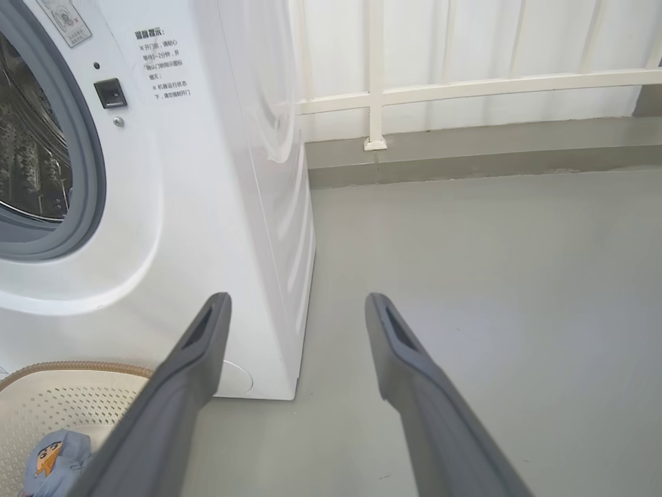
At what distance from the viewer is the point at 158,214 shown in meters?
0.29

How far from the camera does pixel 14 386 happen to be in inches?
16.01

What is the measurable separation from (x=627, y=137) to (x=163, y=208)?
1.16 meters

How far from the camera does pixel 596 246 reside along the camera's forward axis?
71.3 cm

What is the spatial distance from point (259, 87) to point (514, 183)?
2.641ft

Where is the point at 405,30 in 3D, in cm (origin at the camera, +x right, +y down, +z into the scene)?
(19.3, -56.7, 89.8)

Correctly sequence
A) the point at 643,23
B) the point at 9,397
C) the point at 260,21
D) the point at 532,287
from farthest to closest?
the point at 643,23
the point at 532,287
the point at 9,397
the point at 260,21

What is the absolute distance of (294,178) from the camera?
0.53m

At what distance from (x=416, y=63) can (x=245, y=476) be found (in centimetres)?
101.3

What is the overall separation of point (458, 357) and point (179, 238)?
0.45 metres

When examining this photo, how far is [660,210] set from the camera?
786 millimetres

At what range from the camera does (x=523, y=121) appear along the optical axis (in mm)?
1095

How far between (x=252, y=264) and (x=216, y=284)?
5.1 cm

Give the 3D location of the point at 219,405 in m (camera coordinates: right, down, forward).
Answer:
(-0.169, 0.240, 0.500)

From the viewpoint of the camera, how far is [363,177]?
1.00 meters

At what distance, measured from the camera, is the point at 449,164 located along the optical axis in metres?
0.97

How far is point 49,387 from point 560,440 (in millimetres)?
683

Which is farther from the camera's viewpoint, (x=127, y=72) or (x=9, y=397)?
(x=9, y=397)

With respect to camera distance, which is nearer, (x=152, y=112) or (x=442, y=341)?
(x=152, y=112)

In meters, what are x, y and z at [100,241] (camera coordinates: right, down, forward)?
(-0.248, -0.007, 0.337)

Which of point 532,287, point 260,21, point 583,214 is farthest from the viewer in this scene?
point 583,214

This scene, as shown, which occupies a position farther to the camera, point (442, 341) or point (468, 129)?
point (468, 129)

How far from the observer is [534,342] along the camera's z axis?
553 millimetres
